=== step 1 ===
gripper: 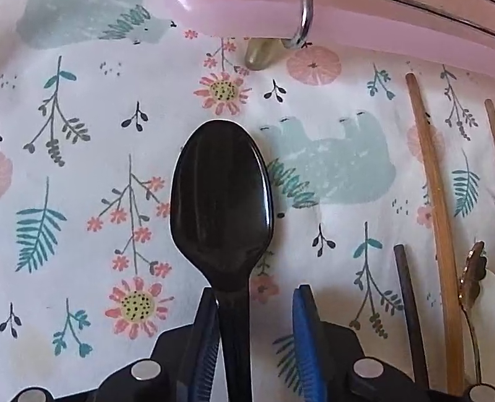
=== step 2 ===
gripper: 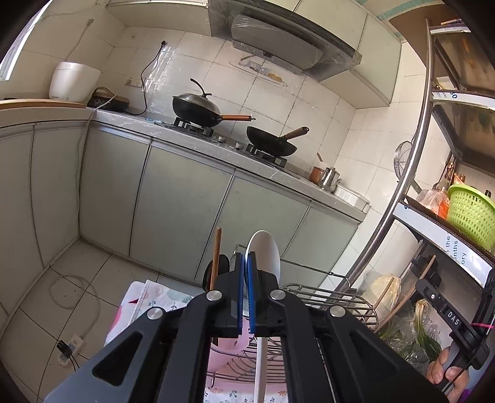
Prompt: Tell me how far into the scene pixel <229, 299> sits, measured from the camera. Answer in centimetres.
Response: 8.1cm

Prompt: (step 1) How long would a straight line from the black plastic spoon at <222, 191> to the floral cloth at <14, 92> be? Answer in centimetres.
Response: 9.1cm

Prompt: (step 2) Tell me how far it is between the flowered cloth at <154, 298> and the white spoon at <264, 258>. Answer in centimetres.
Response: 31.5cm

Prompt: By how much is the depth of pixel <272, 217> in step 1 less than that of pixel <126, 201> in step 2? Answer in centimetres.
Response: 66.0cm

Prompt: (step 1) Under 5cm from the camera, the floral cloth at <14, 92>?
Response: No

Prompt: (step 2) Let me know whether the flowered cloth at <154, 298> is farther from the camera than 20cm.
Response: Yes

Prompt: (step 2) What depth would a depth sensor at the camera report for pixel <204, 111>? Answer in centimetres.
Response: 87.4cm

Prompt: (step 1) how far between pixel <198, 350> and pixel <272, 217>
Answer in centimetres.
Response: 5.5cm

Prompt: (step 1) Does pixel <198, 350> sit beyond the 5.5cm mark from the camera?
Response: Yes

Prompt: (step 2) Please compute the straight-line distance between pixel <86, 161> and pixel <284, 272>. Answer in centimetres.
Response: 123.2cm

